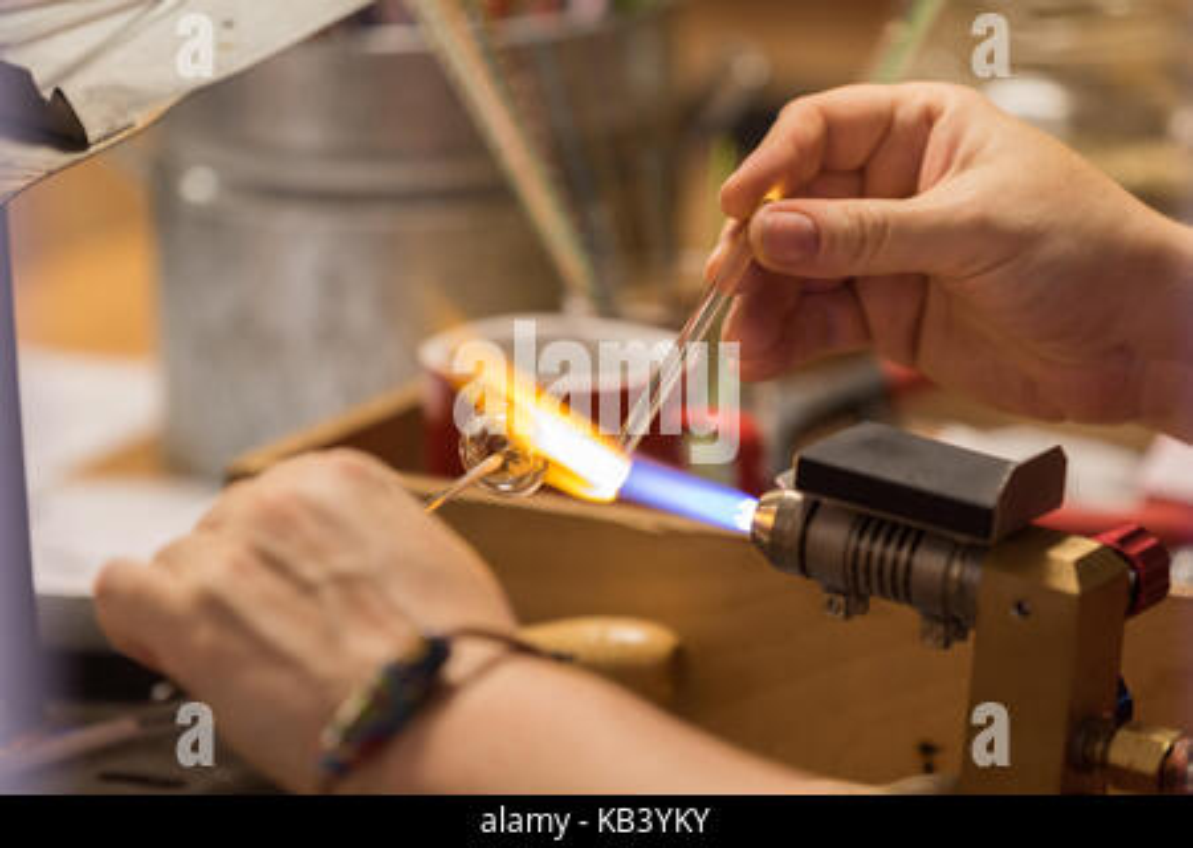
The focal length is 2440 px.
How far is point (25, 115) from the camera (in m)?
0.687
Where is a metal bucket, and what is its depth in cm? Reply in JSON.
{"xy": [361, 221], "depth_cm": 109.8}
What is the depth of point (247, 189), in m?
1.109
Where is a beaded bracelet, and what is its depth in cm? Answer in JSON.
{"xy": [396, 700], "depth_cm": 62.2}
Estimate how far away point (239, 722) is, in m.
0.639
